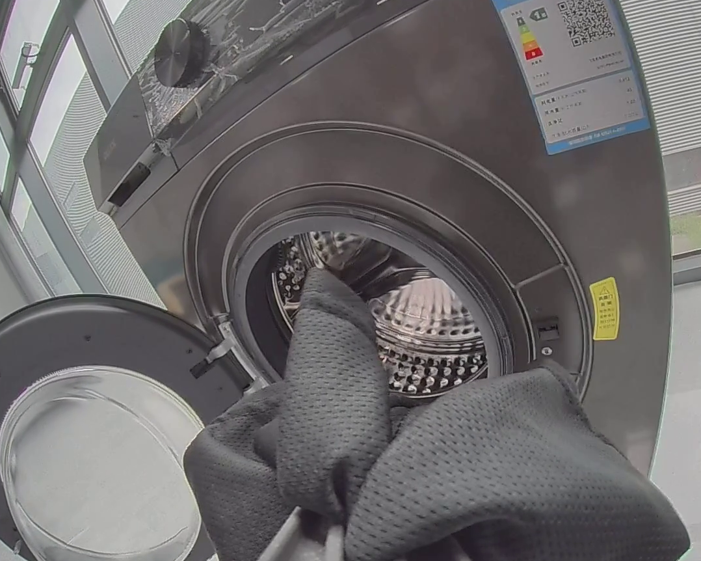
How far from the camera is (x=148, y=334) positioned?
37.7 cm

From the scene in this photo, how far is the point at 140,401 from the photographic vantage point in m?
0.359

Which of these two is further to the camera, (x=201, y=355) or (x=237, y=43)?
(x=201, y=355)

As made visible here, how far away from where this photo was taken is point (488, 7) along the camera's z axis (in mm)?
154

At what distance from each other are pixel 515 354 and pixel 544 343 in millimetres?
28

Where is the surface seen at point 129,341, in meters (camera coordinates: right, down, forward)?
(-0.270, 0.073, 0.366)

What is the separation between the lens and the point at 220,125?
270mm

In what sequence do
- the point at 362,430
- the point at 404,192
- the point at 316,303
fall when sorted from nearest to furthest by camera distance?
the point at 362,430 < the point at 316,303 < the point at 404,192

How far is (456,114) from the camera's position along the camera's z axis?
19.6 cm

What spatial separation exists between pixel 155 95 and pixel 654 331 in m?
0.479

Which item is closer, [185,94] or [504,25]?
[504,25]

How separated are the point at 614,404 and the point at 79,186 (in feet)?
8.572

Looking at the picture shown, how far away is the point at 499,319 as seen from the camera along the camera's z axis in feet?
0.857

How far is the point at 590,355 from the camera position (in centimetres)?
23.4

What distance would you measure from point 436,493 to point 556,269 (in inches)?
8.27

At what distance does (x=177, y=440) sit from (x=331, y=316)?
1.233ft

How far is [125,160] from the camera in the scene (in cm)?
33.5

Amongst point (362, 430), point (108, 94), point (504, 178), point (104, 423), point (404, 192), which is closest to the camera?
point (362, 430)

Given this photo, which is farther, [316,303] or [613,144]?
[613,144]

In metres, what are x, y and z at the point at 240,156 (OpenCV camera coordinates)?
(-0.097, -0.110, 0.284)

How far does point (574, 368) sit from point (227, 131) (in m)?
0.361

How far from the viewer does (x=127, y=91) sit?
30.0 centimetres

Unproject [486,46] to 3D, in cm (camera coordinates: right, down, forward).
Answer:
(7.9, -13.8, 16.7)
